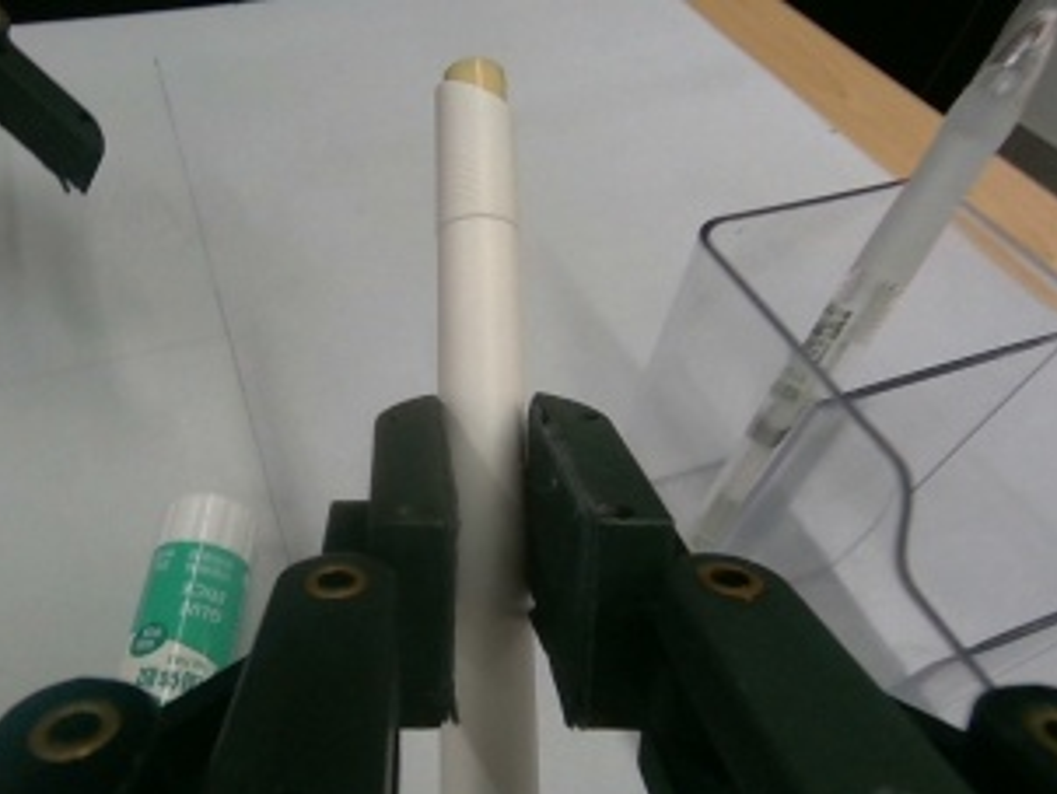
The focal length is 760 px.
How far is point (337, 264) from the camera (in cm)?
28.8
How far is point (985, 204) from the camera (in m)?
0.365
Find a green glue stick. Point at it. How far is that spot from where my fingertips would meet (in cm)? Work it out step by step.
Where the fingertips would meet: at (478, 463), depth ≈ 11.2 cm
Green glue stick: at (187, 627), depth ≈ 17.3 cm
Forward = object depth − fingertip depth = 17.3 − 11.2 = 6.1 cm
Right of the fingertips ≈ -6.2 cm
Down from the fingertips ≈ 4.1 cm
Straight-line distance = √(forward² + right² + down²) = √(6.1² + (-6.2)² + 4.1²) = 9.6 cm
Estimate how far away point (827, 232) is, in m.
0.161
